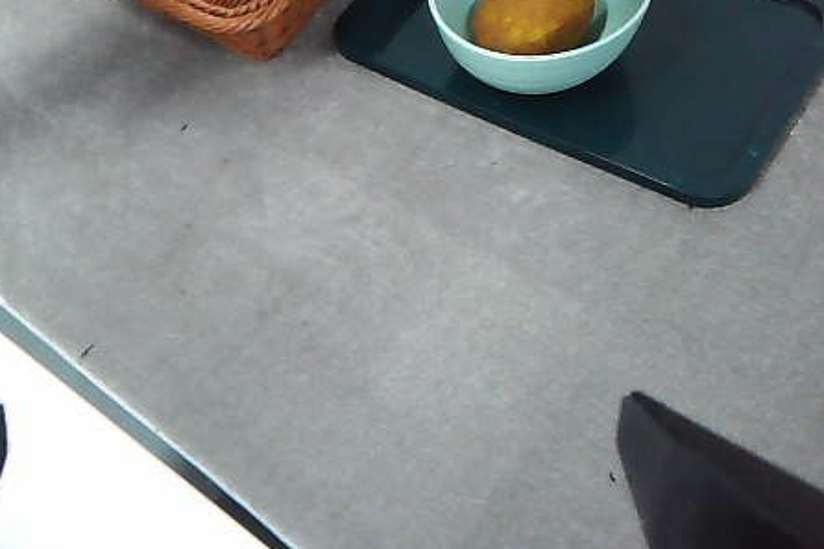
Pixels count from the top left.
To center the orange-brown fruit on the tool axis, the gripper moves 12 cm to the right and 2 cm up.
In the gripper's forward direction, the gap from the tips to the orange-brown fruit measures 36 cm.
For the fingertips to be even with the dark flat tray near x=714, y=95, the arm must advance 35 cm.
Relative to the gripper, the dark flat tray is on the right.
